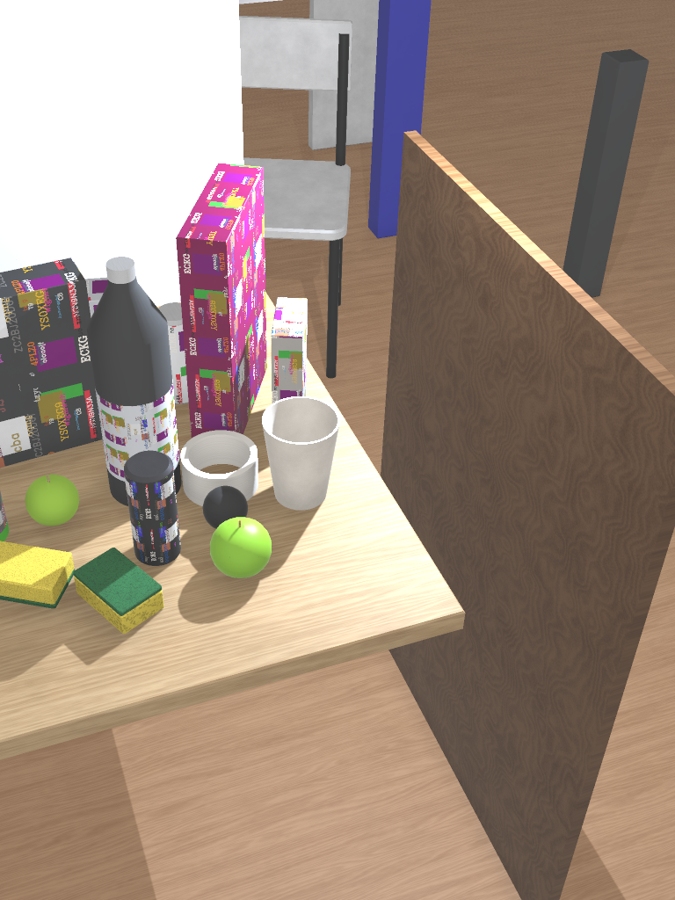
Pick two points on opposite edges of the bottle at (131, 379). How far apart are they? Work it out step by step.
Physical span ≈ 8.5 cm
Opposite edges: (95, 385), (171, 374)
Apparent span = √((171 − 95)² + (385 − 374)²) = 77 px
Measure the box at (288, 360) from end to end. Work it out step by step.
Physical span ≈ 12.4 cm
Opposite edges: (288, 396), (289, 298)
Apparent span = √((289 − 288)² + (396 − 298)²) = 98 px
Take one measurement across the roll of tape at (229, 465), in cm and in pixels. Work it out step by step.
Physical span ≈ 8.9 cm
Opposite edges: (182, 470), (257, 463)
Apparent span = √((257 − 182)² + (470 − 463)²) = 75 px
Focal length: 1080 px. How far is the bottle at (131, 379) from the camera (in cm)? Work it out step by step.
Distance = focal length × physical span / apparent span = 1080 × 8.5 / 77 = 119.2 cm
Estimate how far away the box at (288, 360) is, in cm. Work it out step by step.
Distance = focal length × physical span / apparent span = 1080 × 12.4 / 98 = 136.7 cm
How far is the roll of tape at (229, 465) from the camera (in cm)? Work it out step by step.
Distance = focal length × physical span / apparent span = 1080 × 8.9 / 75 = 128.2 cm
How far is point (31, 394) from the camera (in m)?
1.312
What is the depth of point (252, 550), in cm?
118.0
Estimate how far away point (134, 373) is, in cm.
117.9
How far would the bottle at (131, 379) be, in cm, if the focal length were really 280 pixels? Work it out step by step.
Distance = focal length × physical span / apparent span = 280 × 8.5 / 77 = 30.9 cm
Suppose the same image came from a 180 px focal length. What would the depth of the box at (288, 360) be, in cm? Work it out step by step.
Distance = focal length × physical span / apparent span = 180 × 12.4 / 98 = 22.8 cm
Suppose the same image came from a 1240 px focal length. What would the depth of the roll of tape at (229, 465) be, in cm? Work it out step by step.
Distance = focal length × physical span / apparent span = 1240 × 8.9 / 75 = 147.1 cm
